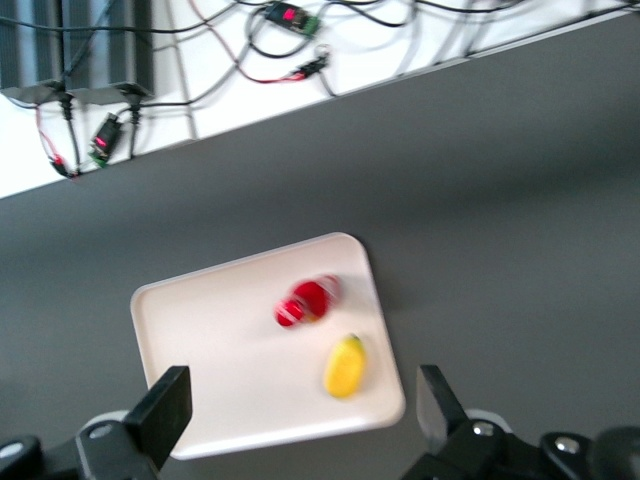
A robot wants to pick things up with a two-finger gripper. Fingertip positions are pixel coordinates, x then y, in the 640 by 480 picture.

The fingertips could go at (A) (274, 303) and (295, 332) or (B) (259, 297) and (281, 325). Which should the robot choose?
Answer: A

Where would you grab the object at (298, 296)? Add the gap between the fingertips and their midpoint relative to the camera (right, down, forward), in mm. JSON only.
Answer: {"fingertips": [[301, 273], [307, 328]], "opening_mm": 72, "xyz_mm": [-26, 79, 507]}

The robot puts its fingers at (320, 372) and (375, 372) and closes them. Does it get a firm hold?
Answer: Yes

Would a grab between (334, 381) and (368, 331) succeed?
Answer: No

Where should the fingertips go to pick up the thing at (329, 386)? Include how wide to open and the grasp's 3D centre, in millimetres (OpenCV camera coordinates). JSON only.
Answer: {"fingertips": [[325, 356], [371, 371]], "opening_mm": 64, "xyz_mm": [32, 166, 517]}

